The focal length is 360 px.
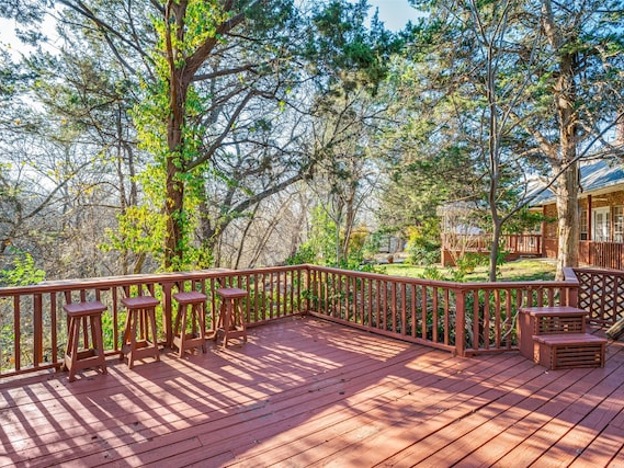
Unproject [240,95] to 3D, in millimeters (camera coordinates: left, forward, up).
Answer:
(1674, 8514, 3254)

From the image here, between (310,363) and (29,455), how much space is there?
7.56 feet

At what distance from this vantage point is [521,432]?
2.43m

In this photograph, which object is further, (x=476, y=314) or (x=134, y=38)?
(x=134, y=38)

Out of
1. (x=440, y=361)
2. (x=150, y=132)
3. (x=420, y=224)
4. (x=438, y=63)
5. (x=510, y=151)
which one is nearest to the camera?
(x=440, y=361)

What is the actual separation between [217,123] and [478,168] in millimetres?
6183

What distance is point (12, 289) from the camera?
3347 mm

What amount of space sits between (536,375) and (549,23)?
5881 mm

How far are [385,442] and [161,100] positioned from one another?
5.43m

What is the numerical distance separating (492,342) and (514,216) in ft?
18.3

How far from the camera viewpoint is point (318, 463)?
7.05ft

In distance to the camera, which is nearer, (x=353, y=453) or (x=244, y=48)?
(x=353, y=453)

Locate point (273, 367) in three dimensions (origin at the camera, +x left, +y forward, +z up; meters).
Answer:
(0.39, 3.68, -1.36)

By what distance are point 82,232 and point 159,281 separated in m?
5.66

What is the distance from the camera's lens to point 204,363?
151 inches

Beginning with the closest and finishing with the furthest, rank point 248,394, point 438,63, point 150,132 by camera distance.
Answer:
point 248,394, point 150,132, point 438,63

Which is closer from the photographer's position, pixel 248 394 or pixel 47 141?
pixel 248 394

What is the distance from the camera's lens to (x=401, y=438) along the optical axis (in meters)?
2.38

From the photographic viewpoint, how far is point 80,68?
666 centimetres

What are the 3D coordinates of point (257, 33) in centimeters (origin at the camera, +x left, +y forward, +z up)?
(85, 565, 314)

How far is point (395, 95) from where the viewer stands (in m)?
7.76

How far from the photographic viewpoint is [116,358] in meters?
3.95

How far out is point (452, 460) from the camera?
214 centimetres
